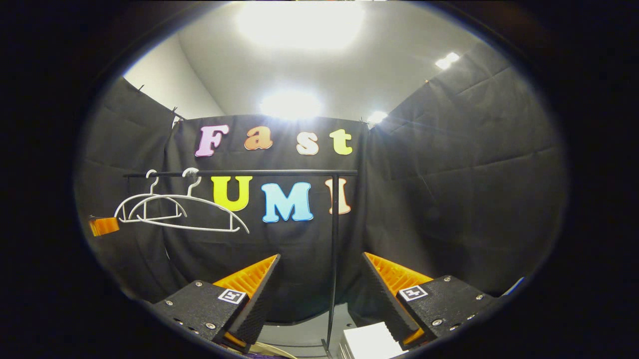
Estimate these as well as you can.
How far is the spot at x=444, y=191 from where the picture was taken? Looks like 56.4cm.
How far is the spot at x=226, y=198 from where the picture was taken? Looks like 102.3cm.
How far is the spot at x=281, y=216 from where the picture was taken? Looks like 106.5cm.
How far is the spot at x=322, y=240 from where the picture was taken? Looks like 108.9cm.
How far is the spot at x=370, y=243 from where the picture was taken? Looks like 103.5cm.
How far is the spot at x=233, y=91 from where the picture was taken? Looks like 224.9cm.
